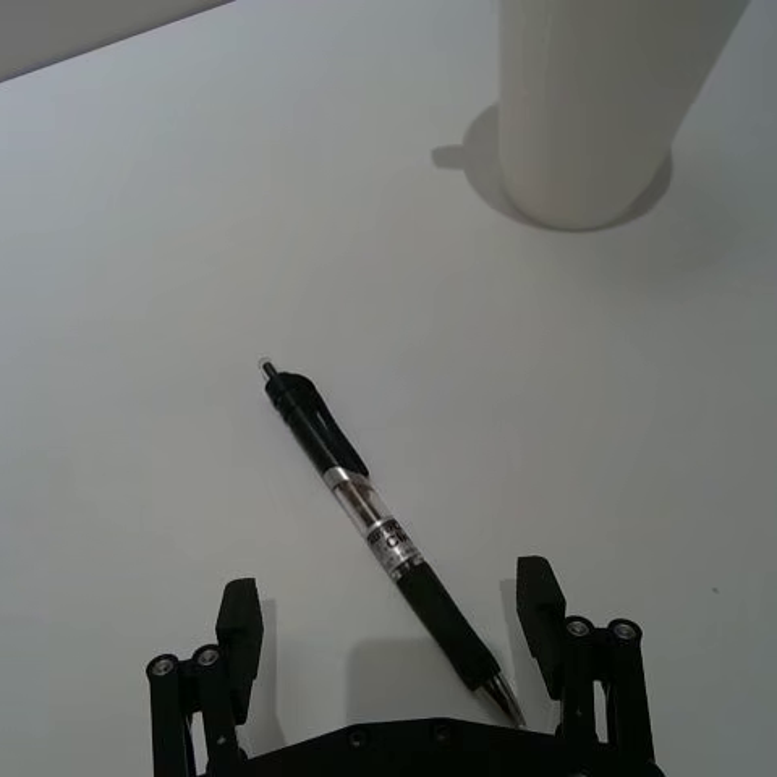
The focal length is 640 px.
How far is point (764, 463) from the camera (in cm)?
23.5
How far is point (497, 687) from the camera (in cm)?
20.3
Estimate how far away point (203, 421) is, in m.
0.241
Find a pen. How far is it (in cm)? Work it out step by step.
Position in the image: (363, 507)
Edges: (375, 554), (407, 533)
Span in the image = √((407 − 375)² + (554 − 533)²) = 38 px
Real span ≈ 1.3 cm
Distance from the camera = focal length × real span / span in the image = 640 × 1.3 / 38 = 21.9 cm
